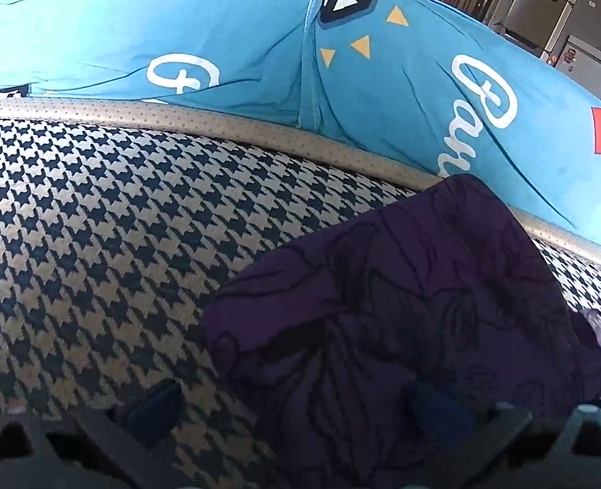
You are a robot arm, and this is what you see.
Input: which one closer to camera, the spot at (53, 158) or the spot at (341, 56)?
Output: the spot at (53, 158)
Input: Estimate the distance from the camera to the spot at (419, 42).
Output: 12.6 inches
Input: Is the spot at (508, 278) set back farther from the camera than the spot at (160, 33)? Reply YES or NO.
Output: NO
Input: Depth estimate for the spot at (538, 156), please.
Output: 14.0 inches
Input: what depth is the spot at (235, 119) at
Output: 13.6 inches
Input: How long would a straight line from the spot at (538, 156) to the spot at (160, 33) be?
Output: 16.1 inches
